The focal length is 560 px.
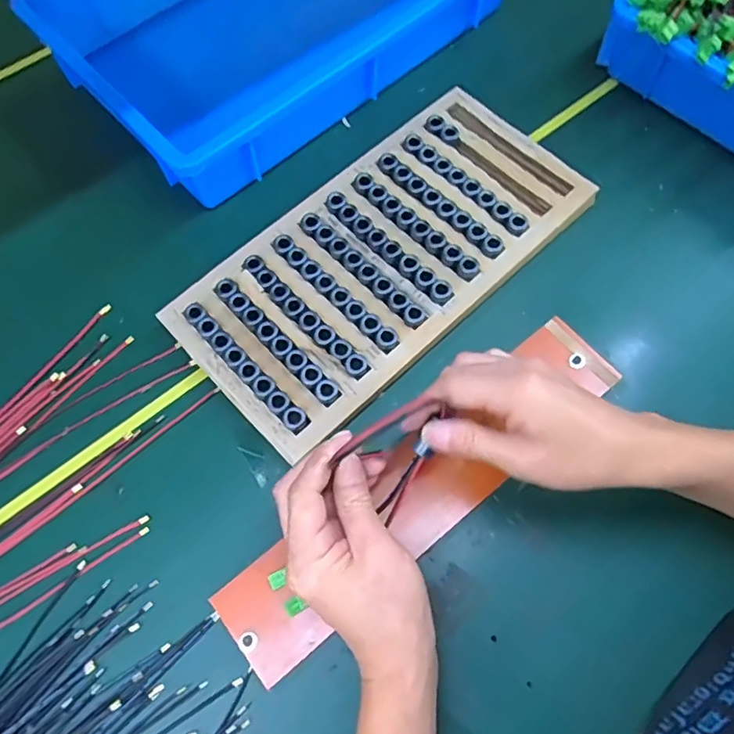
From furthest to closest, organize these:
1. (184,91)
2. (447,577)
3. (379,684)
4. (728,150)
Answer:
(184,91)
(728,150)
(447,577)
(379,684)

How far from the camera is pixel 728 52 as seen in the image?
1.550 feet

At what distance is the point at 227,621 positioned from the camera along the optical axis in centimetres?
38.6

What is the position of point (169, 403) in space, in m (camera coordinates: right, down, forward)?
(-0.159, 0.029, 0.452)

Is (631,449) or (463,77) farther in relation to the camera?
(463,77)

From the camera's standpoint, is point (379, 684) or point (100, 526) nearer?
point (379, 684)

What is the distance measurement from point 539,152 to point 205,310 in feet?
1.082

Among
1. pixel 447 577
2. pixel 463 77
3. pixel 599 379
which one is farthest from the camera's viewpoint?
pixel 463 77

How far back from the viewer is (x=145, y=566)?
1.341 feet

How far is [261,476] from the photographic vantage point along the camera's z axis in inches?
17.11

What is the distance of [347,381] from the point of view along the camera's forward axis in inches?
17.09

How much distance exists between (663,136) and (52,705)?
2.244ft

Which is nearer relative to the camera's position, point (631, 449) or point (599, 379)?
point (631, 449)

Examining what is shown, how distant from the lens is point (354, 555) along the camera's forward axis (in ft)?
1.098

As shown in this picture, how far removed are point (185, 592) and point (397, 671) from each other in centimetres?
16.9

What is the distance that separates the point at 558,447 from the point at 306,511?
6.06 inches

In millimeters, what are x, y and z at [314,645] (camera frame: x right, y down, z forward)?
(-35, 188, 379)

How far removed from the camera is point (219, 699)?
375 millimetres

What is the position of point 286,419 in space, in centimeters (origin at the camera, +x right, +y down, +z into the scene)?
(-6.0, 3.9, 41.9)

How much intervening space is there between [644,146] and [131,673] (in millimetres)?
613

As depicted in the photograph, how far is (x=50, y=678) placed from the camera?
1.236 ft

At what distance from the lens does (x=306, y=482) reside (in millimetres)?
342

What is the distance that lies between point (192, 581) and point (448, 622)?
0.185 metres
